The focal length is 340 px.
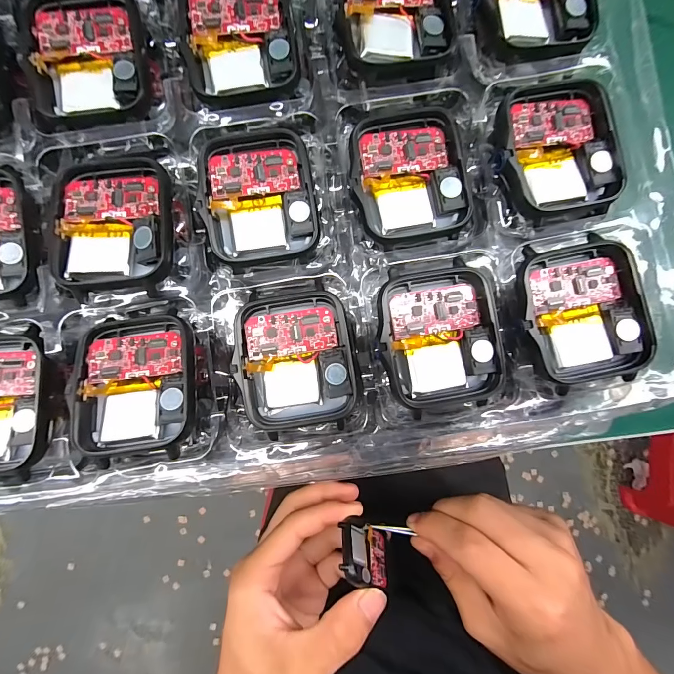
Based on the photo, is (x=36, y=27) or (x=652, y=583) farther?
(x=652, y=583)

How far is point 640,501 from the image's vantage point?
0.899 metres

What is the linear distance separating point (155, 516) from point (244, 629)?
32.84 inches

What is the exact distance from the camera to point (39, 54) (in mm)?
115

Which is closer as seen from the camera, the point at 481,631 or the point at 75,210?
the point at 75,210

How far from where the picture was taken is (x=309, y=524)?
0.216 meters

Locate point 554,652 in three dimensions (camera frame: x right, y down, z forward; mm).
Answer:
(112, 163, 177)

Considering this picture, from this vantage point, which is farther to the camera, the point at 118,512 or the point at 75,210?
the point at 118,512

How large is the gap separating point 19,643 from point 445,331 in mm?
1282

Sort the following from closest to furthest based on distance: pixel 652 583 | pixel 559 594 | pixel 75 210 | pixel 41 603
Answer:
pixel 75 210 < pixel 559 594 < pixel 41 603 < pixel 652 583

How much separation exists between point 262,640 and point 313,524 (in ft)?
0.205

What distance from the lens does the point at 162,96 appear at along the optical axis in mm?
122

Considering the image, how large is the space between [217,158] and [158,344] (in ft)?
0.216

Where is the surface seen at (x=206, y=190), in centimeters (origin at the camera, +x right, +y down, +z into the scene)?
(-4.4, -4.9, 11.5)

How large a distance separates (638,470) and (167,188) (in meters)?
1.256

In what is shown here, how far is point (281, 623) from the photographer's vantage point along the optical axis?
19.5 centimetres

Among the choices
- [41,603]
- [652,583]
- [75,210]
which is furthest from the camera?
[652,583]

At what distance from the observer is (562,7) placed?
0.117 m

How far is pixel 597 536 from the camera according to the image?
0.923 metres

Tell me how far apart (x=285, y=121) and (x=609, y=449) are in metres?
1.190

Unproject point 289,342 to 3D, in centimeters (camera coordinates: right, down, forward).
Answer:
(-1.6, 0.2, 11.6)

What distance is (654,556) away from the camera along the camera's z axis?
921mm

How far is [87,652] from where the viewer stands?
83.5 centimetres
